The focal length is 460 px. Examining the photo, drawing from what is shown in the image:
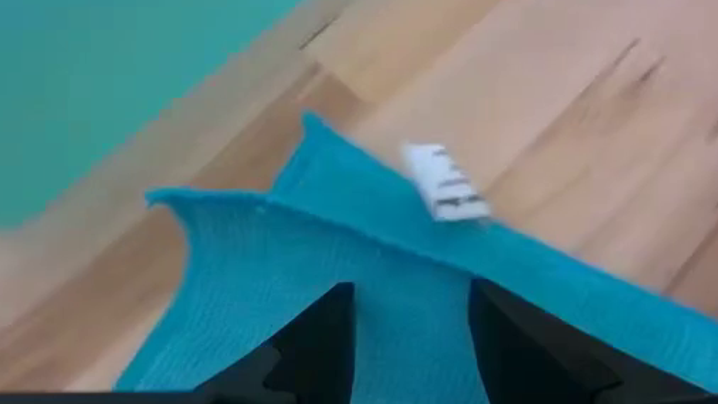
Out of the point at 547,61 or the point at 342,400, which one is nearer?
the point at 342,400

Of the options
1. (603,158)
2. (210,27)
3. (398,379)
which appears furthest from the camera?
(210,27)

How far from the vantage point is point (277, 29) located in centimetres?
17.2

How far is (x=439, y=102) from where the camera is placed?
153 millimetres

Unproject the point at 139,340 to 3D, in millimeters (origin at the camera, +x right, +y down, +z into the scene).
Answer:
(-63, 40, 131)

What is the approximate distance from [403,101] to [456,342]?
79 mm

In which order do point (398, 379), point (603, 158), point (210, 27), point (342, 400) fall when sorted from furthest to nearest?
point (210, 27) > point (603, 158) > point (398, 379) > point (342, 400)

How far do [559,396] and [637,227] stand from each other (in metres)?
0.086

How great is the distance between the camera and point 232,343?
0.127 m

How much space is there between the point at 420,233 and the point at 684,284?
7.3 centimetres

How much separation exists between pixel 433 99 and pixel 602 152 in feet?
0.180

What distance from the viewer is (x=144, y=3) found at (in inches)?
7.23

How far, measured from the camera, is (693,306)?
4.69 inches

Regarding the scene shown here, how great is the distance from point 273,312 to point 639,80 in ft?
0.449

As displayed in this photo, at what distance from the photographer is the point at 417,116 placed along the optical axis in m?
0.151

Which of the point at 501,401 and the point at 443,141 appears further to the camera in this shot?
the point at 443,141

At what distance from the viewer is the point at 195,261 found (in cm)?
13.7

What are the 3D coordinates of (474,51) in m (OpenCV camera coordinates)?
(0.040, -0.052, 0.159)

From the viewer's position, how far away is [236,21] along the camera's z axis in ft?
0.550

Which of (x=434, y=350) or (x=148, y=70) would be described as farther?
(x=148, y=70)

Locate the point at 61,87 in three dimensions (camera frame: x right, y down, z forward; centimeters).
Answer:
(-10.9, -4.2, 17.1)

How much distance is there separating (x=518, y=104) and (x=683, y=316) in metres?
0.077

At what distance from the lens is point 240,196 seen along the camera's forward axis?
142 millimetres
